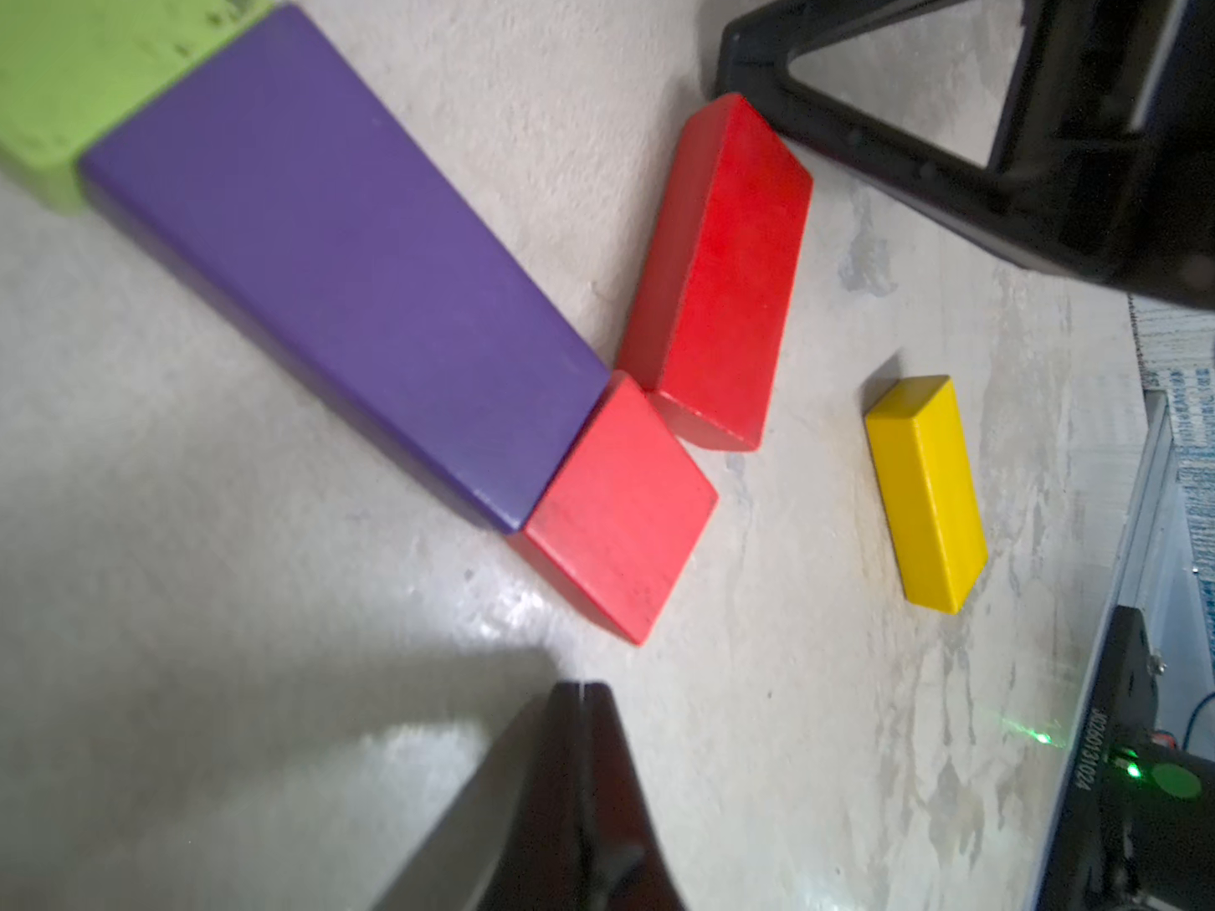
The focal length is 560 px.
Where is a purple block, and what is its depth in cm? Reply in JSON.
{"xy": [264, 173], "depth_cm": 6.0}
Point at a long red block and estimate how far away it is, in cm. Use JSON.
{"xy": [699, 351], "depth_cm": 10.2}
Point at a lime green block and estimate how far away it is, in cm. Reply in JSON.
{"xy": [36, 17], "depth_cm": 5.0}
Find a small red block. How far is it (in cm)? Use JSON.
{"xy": [610, 532], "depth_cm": 8.5}
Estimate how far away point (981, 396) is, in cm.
21.4
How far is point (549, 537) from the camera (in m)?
0.079
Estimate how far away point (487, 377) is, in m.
0.074
